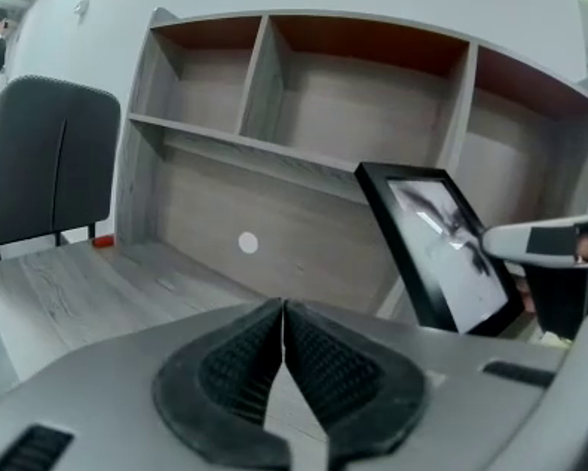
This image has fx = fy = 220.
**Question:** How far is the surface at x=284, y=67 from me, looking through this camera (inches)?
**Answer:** 13.8

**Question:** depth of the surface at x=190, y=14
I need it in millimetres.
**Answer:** 384

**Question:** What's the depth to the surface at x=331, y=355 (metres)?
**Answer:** 0.081

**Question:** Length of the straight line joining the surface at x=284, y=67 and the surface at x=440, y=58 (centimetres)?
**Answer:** 27.8

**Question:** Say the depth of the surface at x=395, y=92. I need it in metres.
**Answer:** 0.335

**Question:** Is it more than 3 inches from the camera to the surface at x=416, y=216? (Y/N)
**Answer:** Y

